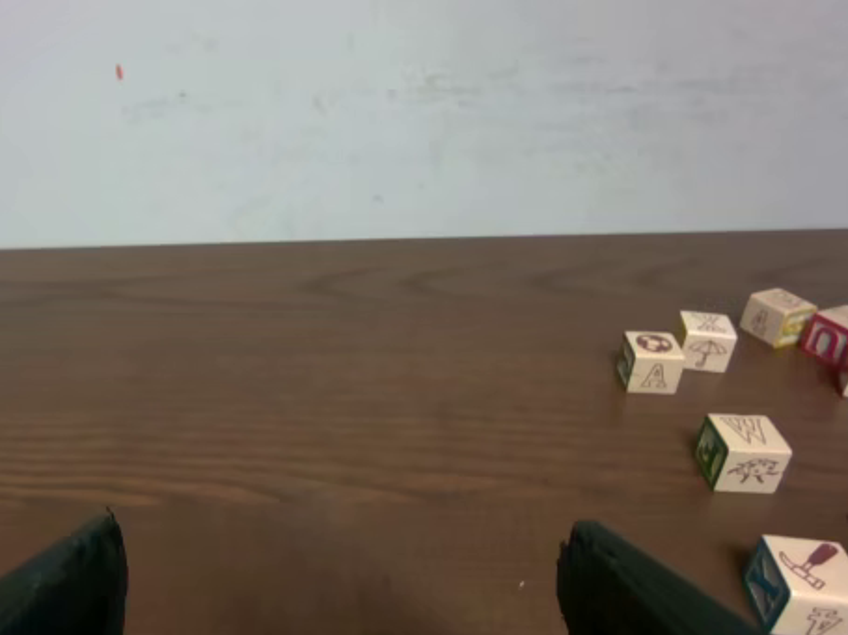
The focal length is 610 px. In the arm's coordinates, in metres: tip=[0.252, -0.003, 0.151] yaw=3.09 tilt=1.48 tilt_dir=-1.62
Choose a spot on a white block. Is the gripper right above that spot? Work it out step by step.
White block: at (813, 602)
Going straight down, the gripper lands: below the image
Offset right in the image: about 0.183 m
Offset up in the image: about 0.085 m
Image right, in the arm's axes = (cos(yaw), sin(yaw)) = (cos(3.09), sin(3.09)) = (-0.999, 0.052)
Image up, in the arm's axes = (-sin(yaw), cos(yaw)) = (-0.052, -0.999)
Move = offset right * image right + offset up * image up = 0.183 * (-0.999, 0.052) + 0.085 * (-0.052, -0.999) = (-0.187, -0.075) m
New position = tip + move = (0.252, -0.003) + (-0.187, -0.075) = (0.065, -0.078) m
Length of the move = sqrt((-0.187)^2 + (-0.075)^2) = 0.201 m
Lined up (within 0.02 m)? 0.201 >= 0.02, so no
